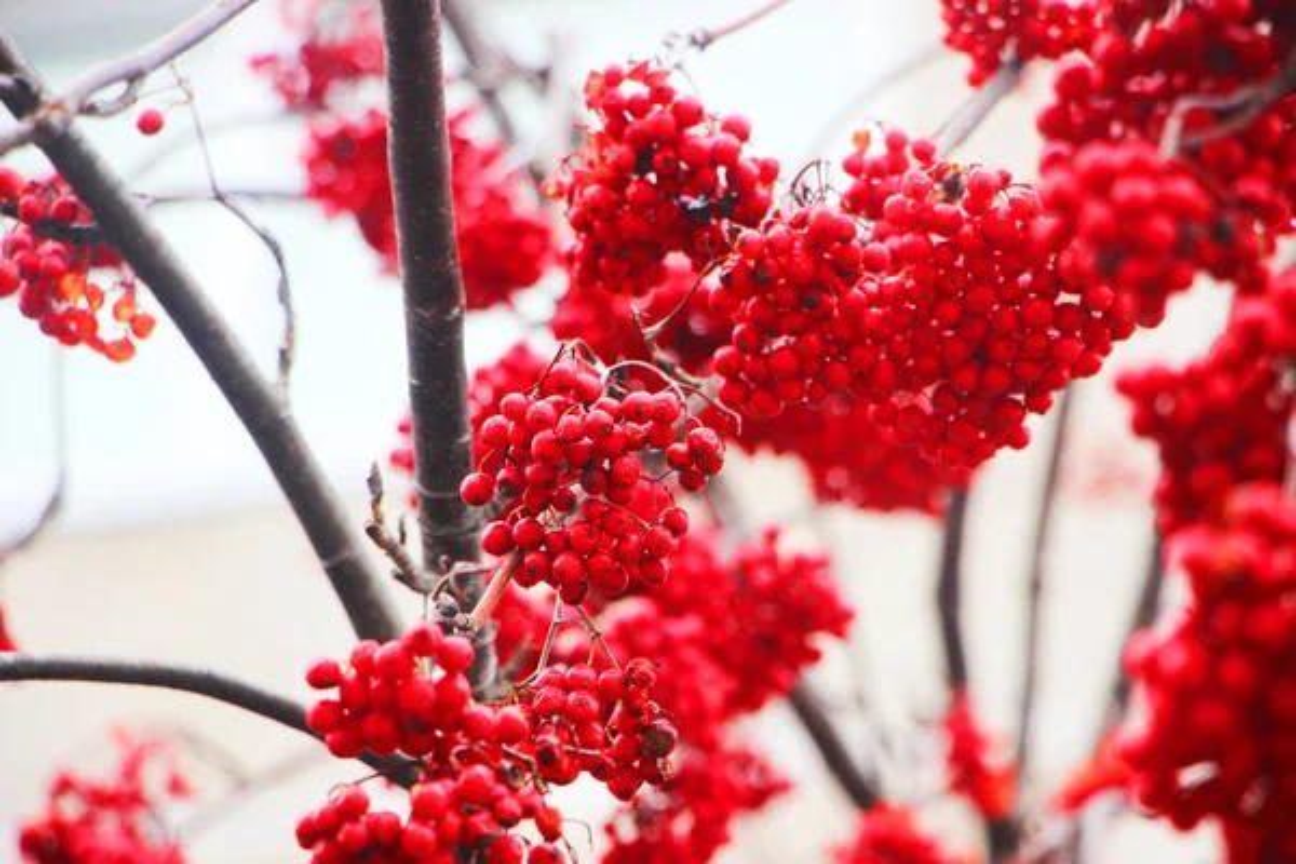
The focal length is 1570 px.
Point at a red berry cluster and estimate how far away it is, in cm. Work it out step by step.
Position in the image: (964, 303)
Edges: (895, 130), (1016, 446)
Size in pixels = √((1016 − 895)² + (446 − 130)²) = 338 px
True size ≈ 9.6 cm
Distance from the camera = focal length × true size ÷ size in pixels = 1570 × 9.6 ÷ 338 = 44.6 cm
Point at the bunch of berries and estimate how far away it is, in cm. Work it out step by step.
Position in the image: (586, 480)
Edges: (469, 504), (718, 437)
Size in pixels = √((718 − 469)² + (504 − 437)²) = 258 px
True size ≈ 6.9 cm
Distance from the camera = focal length × true size ÷ size in pixels = 1570 × 6.9 ÷ 258 = 42.0 cm
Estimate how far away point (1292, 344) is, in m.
0.35
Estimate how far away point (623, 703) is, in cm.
43.9
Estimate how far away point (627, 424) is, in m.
0.42
